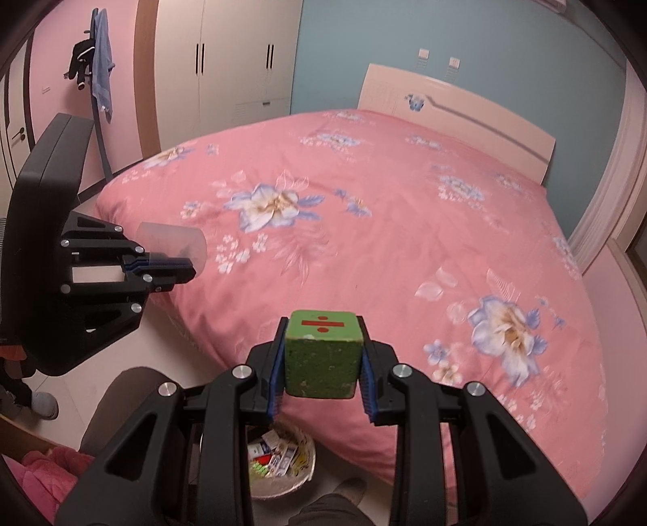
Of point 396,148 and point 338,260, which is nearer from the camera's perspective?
point 338,260

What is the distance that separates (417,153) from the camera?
1.132 m

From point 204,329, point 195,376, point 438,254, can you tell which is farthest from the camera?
point 195,376

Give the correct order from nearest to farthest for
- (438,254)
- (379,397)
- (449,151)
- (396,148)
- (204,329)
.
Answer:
(379,397) → (204,329) → (438,254) → (396,148) → (449,151)

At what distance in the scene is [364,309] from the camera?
387 millimetres

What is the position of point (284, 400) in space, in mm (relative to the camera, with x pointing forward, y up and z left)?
(342, -210, 57)

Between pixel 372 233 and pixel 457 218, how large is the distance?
335mm

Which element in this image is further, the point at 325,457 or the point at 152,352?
the point at 152,352

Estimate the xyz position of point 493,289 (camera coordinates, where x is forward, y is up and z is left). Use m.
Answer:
(0.456, -0.054, -0.384)

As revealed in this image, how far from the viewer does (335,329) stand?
9.4 cm

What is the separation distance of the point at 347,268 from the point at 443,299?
191mm

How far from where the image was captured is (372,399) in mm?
69

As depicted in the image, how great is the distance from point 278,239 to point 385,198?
0.361 meters

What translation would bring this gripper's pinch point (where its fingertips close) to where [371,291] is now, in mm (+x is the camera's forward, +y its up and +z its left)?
(289, -9, -86)

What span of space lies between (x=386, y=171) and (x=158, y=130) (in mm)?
1752

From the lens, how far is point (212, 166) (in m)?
0.713

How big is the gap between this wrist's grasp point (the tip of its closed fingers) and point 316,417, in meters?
0.263

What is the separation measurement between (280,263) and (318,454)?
64.1 cm

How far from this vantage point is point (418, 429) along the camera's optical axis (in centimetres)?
5.1

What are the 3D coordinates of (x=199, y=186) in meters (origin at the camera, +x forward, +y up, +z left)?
(0.614, 0.220, 0.340)

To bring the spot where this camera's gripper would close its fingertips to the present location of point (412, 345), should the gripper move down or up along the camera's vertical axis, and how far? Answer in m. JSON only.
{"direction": "down", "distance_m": 0.085}

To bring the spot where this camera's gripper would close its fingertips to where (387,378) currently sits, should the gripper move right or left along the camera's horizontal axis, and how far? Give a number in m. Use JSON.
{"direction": "right", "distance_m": 0.021}

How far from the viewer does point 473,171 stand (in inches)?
44.42

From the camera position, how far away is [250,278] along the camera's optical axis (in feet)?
1.335

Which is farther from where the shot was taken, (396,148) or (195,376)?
(396,148)

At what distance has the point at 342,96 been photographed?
2.070 metres

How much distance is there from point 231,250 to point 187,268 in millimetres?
281
